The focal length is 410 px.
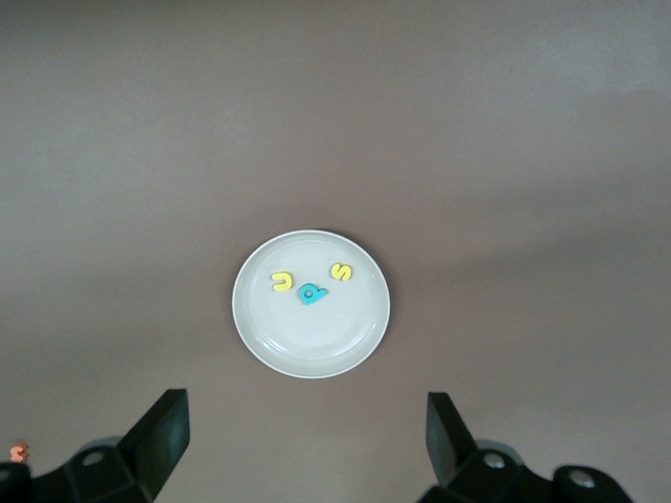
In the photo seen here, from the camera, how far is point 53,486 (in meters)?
0.101

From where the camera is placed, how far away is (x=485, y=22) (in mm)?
452

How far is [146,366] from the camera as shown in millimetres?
556

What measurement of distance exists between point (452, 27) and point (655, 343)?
0.486m

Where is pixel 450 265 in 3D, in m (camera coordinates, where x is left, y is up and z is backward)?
(-0.143, -0.016, -0.517)

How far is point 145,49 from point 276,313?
1.150 ft

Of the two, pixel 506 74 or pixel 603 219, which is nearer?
pixel 506 74

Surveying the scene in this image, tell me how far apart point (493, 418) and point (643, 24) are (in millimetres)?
518

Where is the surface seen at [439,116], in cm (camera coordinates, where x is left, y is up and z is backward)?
(-12.0, 16.0, -47.5)

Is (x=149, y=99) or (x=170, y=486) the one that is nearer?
(x=149, y=99)

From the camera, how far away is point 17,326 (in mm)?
544

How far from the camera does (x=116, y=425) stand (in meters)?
0.579

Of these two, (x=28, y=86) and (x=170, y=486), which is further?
(x=170, y=486)

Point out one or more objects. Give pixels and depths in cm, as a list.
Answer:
- beige plate (314,345): 54.2 cm

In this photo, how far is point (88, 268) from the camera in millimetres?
524

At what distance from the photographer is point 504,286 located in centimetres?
52.3

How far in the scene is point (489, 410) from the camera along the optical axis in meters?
0.565

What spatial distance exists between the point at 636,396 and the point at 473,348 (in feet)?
0.801
